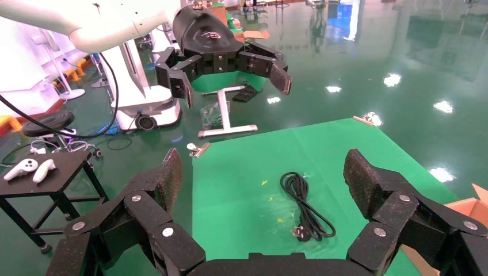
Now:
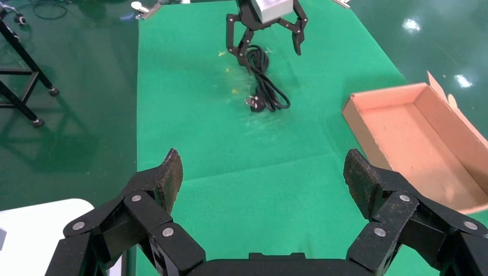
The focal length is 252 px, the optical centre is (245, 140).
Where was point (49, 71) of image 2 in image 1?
[111, 192]
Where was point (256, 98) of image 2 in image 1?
[301, 228]
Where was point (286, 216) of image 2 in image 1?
out of view
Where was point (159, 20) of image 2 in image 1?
[209, 156]
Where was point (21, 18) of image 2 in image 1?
[98, 152]
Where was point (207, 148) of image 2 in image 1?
out of view
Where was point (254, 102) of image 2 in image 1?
[299, 231]
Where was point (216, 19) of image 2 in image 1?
[256, 151]
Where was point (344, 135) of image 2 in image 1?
[399, 262]
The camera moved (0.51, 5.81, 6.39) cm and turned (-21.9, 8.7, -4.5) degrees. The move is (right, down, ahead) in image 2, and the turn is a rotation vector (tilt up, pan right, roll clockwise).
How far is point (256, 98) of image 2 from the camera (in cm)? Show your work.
In image 1: (301, 228)
Lens distortion: small
Without the rotation = (301, 228) rotated by (21.9, -8.7, 4.5) degrees = (257, 130)
Disparity in y = 130 − 98 = 32 px
Pixels from centre = 130 − 140 = -10 px
Depth = (focal length × move down − pixels from centre × move ahead) / disparity = (252 × 5.81 − (-10) × 6.39) / 32 = (1464.12 − (-63.9)) / 32 = 1528.02 / 32 = 47.8 cm
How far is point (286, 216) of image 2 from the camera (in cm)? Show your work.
In image 1: out of view, so can't triangulate
Depth by eye ≈ 38.1 cm
